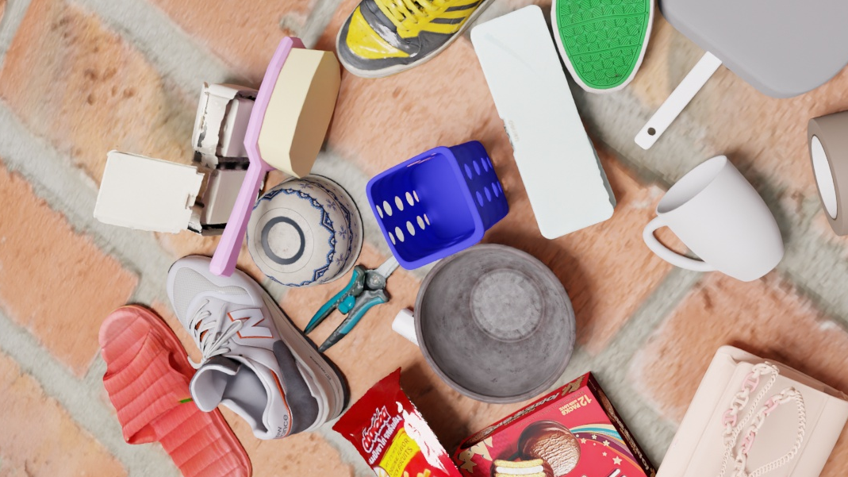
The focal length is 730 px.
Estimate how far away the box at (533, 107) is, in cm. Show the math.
Edge pixels: (505, 14), (582, 229)
Physical size ≈ 20.0 cm
Size in the image = √((582 − 505)² + (229 − 14)²) = 228 px
Distance = focal length × physical size / size in the image = 730 × 20.0 / 228 = 64.0 cm
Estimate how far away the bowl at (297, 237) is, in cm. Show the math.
Edge pixels: (246, 231), (363, 231)
Physical size ≈ 11.5 cm
Size in the image = 363 − 246 = 117 px
Distance = focal length × physical size / size in the image = 730 × 11.5 / 117 = 71.8 cm
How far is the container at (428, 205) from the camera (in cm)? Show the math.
Edge pixels: (379, 228), (497, 176)
Physical size ≈ 11.4 cm
Size in the image = √((497 − 379)² + (228 − 176)²) = 129 px
Distance = focal length × physical size / size in the image = 730 × 11.4 / 129 = 64.5 cm
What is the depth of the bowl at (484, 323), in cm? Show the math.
Edge pixels: (414, 323), (575, 323)
Physical size ≈ 14.8 cm
Size in the image = 575 − 414 = 161 px
Distance = focal length × physical size / size in the image = 730 × 14.8 / 161 = 67.1 cm
